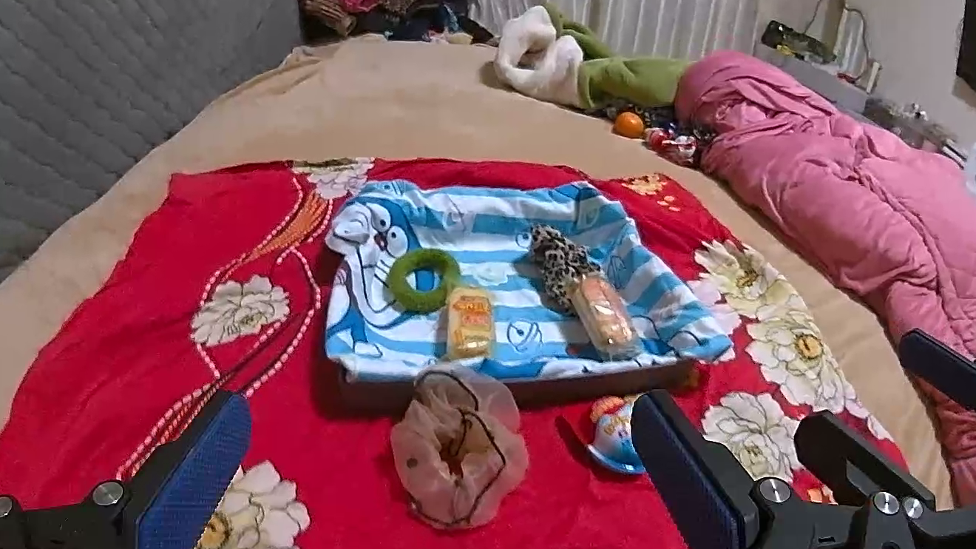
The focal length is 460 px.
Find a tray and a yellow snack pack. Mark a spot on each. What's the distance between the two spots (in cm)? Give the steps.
Tray: at (527, 391), depth ≈ 33.6 cm
Yellow snack pack: at (472, 322), depth ≈ 37.9 cm
Difference in the image plane ≈ 6.3 cm
Depth difference = 37.9 − 33.6 = 4.3 cm
Total distance = √(difference in the image plane² + depth difference²) = √(6.3² + 4.3²) = 7.6 cm
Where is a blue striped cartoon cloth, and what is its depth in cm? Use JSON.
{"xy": [453, 214], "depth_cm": 50.2}
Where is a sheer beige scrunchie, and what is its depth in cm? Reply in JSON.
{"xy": [458, 450], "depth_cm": 28.6}
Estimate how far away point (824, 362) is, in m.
0.355
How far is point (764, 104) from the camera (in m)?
0.723
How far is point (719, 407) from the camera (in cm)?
33.8
